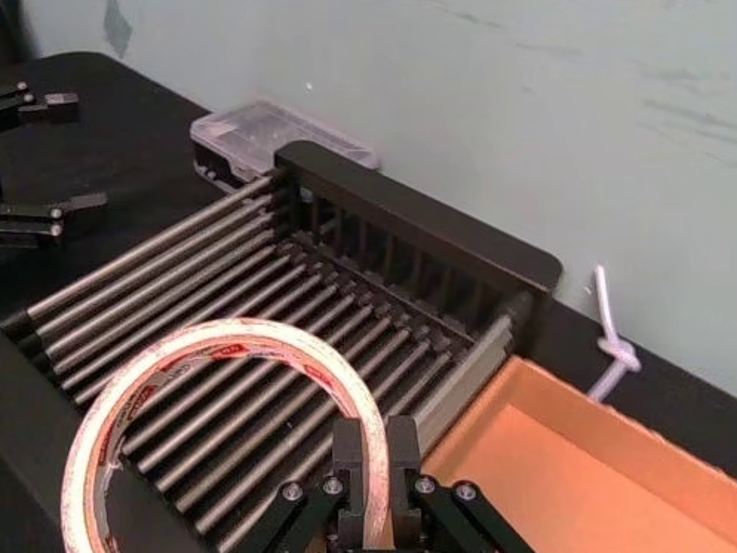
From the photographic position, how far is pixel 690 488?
0.316 m

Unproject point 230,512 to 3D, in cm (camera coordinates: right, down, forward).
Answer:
(-7.0, 12.0, 29.9)

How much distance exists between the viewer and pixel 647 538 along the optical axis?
31.2 centimetres

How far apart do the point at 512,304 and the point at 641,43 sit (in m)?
0.168

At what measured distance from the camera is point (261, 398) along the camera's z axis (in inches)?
13.66

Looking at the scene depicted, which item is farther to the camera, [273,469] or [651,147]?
[651,147]

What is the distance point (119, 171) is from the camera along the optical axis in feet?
1.791

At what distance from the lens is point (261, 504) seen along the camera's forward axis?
302 mm

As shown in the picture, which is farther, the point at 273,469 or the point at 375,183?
the point at 375,183

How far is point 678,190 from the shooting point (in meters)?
0.358

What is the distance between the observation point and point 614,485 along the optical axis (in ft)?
1.095

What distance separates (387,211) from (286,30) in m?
0.244

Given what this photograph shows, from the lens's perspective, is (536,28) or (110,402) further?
(536,28)

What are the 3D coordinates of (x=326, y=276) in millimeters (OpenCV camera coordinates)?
(-31, 0, 433)

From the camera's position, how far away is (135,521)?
216 millimetres

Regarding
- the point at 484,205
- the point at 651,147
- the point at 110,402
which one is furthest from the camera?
the point at 484,205

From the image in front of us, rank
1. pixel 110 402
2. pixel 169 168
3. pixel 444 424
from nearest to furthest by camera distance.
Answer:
1. pixel 110 402
2. pixel 444 424
3. pixel 169 168

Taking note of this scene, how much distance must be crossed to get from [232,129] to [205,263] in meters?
0.168

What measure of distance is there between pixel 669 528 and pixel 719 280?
0.154m

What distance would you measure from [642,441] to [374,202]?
20.7 centimetres

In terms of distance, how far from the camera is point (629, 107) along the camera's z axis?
1.155 ft

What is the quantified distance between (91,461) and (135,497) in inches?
2.47

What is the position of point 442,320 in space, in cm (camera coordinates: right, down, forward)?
(4.9, 2.9, 39.3)
